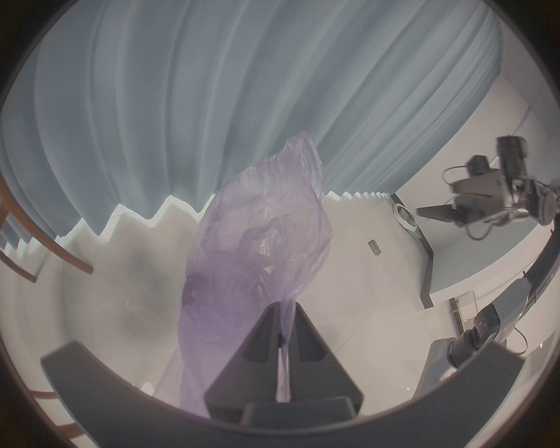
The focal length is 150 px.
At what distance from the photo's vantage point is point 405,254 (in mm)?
1176

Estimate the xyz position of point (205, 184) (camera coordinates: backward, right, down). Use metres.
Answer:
(-0.461, -0.244, -0.132)

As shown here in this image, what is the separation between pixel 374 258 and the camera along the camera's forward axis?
2.961 ft

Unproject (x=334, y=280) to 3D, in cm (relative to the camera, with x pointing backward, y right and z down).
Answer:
(-65.8, 25.8, 25.9)

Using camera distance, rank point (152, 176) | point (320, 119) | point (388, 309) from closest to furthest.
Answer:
point (152, 176) → point (320, 119) → point (388, 309)

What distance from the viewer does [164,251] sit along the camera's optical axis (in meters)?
0.430

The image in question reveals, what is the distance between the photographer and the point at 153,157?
32.7 cm

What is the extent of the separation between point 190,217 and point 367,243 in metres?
1.057

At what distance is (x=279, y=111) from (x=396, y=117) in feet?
2.166

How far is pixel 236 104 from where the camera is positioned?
1.073 feet

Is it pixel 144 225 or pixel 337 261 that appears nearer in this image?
pixel 144 225

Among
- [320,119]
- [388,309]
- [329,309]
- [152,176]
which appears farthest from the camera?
[388,309]

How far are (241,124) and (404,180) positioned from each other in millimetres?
2037

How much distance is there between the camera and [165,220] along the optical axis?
1.581ft

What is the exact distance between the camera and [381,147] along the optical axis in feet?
2.403

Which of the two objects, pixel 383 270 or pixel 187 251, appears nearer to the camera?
pixel 187 251

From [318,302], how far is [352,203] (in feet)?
2.906

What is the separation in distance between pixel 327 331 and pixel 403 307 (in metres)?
0.759

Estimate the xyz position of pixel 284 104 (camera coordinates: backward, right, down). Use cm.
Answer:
(-32.1, 1.2, -30.6)

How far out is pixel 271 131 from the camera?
38.5 centimetres

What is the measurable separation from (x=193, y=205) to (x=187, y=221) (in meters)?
0.069

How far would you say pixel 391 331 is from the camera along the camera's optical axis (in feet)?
2.119
